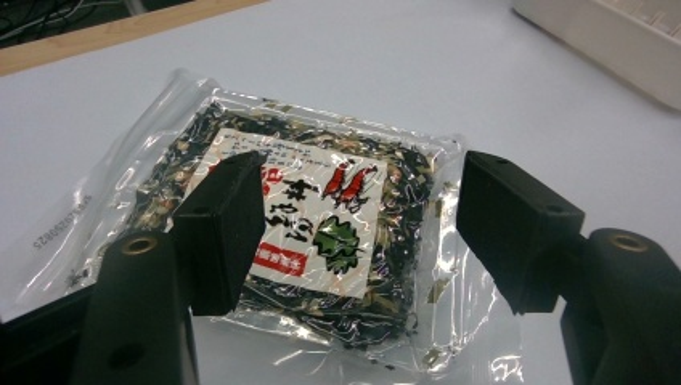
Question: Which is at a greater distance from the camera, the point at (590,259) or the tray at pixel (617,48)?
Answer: The tray at pixel (617,48)

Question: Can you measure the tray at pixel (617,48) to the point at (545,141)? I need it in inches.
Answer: Around 5.3 inches

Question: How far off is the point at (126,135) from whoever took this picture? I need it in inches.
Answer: Around 9.5 inches

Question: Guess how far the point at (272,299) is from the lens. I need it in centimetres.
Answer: Around 17.9 centimetres

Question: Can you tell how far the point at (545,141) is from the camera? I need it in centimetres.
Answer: Around 28.3 centimetres

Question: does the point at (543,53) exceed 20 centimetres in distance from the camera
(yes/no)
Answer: Yes

